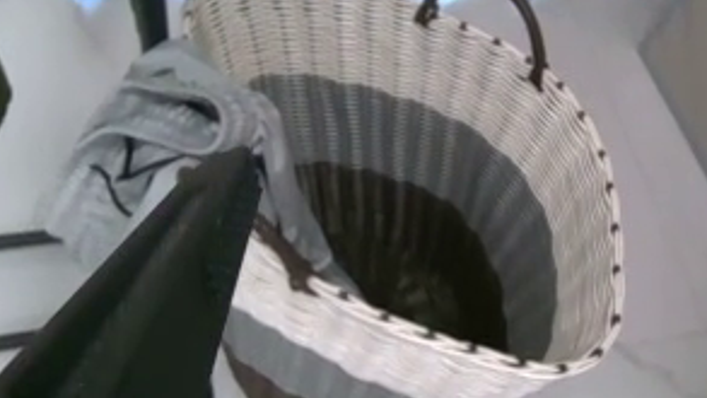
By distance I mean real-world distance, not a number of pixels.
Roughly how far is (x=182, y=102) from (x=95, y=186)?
0.363ft

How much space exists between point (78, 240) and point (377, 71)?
0.365 m

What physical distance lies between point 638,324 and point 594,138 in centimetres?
53.8

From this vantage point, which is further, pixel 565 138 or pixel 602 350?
pixel 565 138

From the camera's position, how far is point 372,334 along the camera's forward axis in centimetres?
63.6

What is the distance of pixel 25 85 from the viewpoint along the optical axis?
1263mm

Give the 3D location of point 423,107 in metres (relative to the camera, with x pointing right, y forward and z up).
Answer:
(0.085, 0.911, 0.108)

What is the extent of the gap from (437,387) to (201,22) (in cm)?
42.1

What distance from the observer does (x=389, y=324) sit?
2.023ft

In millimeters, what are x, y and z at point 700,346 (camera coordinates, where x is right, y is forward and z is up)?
(540, 1140, -230)

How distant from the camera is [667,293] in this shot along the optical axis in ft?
3.901

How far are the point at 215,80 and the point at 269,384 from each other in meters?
0.388

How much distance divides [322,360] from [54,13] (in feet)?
2.905

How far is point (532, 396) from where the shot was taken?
1066mm

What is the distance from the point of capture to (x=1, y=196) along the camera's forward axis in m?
1.161

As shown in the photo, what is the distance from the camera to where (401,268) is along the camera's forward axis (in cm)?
109.5

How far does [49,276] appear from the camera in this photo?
43.24 inches

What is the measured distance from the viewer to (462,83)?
84.1 centimetres

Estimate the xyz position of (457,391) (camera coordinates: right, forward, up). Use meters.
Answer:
(0.093, 0.682, -0.169)
